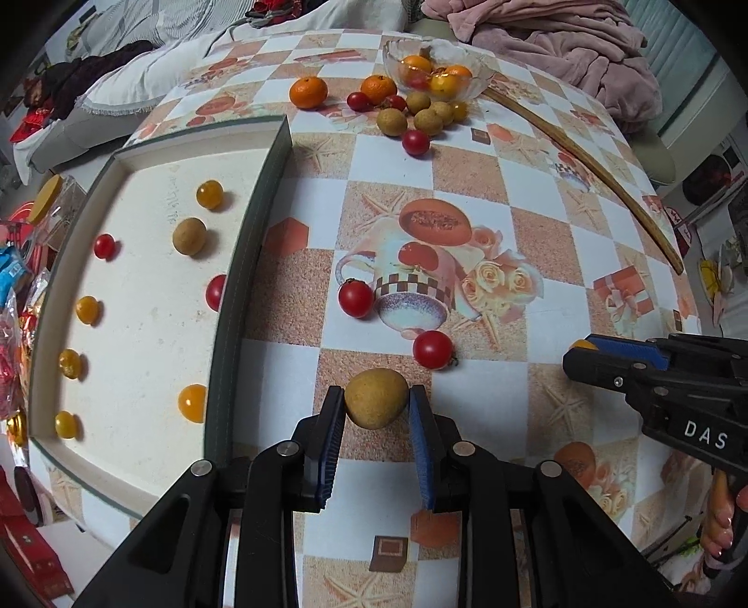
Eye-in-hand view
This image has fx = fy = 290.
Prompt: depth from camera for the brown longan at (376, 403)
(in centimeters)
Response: roughly 10.6 centimeters

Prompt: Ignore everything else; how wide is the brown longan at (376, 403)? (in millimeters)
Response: roughly 25 millimeters

